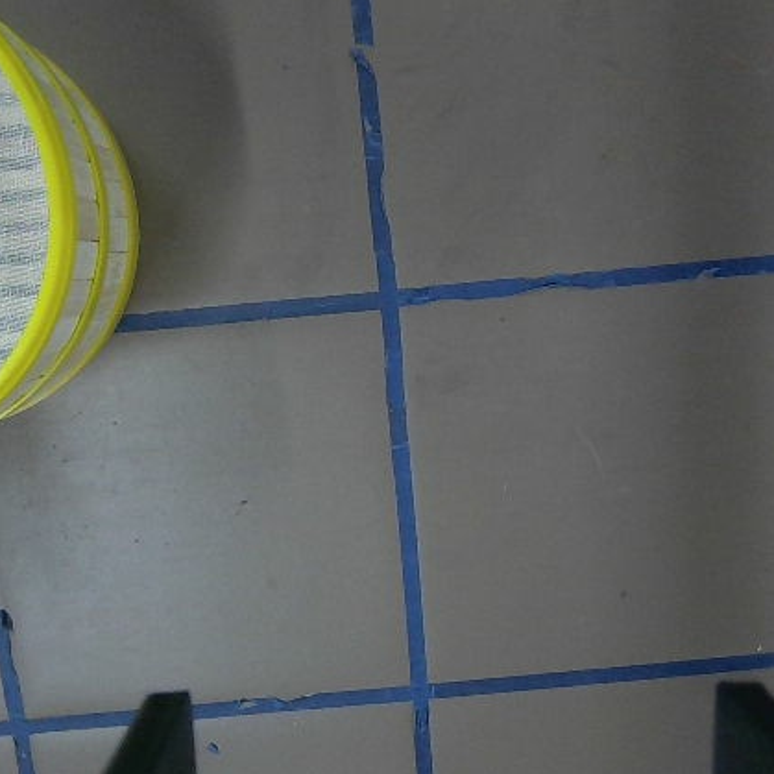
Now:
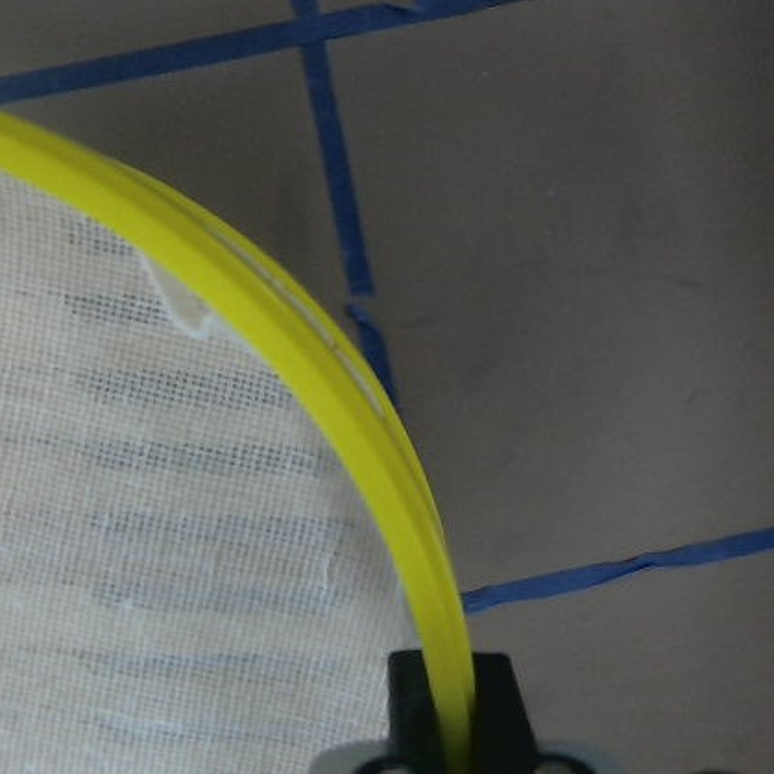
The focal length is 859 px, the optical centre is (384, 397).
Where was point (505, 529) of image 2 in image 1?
[452, 240]
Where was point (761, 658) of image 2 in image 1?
[635, 368]
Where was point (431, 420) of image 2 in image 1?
[405, 148]
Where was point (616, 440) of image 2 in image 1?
[543, 181]
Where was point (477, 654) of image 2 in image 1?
on the gripper
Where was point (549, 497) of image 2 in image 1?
[488, 220]
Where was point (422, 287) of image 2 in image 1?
[409, 42]
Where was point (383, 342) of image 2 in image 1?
[375, 82]
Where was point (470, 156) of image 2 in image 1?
out of view
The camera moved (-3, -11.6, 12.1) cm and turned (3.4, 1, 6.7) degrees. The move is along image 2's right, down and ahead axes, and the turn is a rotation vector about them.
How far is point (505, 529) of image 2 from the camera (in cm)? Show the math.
Same point in image 1: (452, 240)
Lens distortion: small
Without the rotation = (452, 240) rotated by (-3.4, -1, -6.7) degrees = (421, 286)
Disparity in y = 286 − 529 = -243 px
Pixels from centre = 286 − 397 = -111 px
Depth = (focal length × move down − pixels from centre × move ahead) ÷ disparity = (859 × (-11.6) − (-111) × 12.1) ÷ (-243) = (-9964.4 − (-1343.1)) ÷ (-243) = -8621.3 ÷ (-243) = 35.5 cm
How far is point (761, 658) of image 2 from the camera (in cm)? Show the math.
Same point in image 1: (635, 368)
Lens distortion: small
Without the rotation = (635, 368) rotated by (-3.4, -1, -6.7) degrees = (616, 391)
Disparity in y = 391 − 658 = -267 px
Pixels from centre = 391 − 397 = -6 px
Depth = (focal length × move down − pixels from centre × move ahead) ÷ disparity = (859 × (-11.6) − (-6) × 12.1) ÷ (-267) = (-9964.4 − (-72.6)) ÷ (-267) = -9891.8 ÷ (-267) = 37.0 cm
